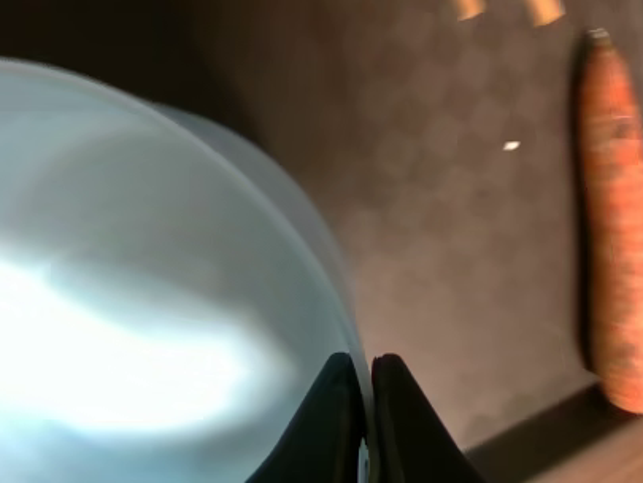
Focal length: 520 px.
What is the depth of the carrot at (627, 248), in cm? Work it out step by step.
Real size ≈ 12.6 cm
Edge pixels: (612, 45), (640, 411)
Apparent size = √((640 - 612)² + (411 - 45)²) = 367 px
Depth = focal length × real size / apparent size = 520 × 12.6 / 367 = 17.9 cm
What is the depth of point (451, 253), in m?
0.173
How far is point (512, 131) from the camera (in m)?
0.174
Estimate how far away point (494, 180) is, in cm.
17.4
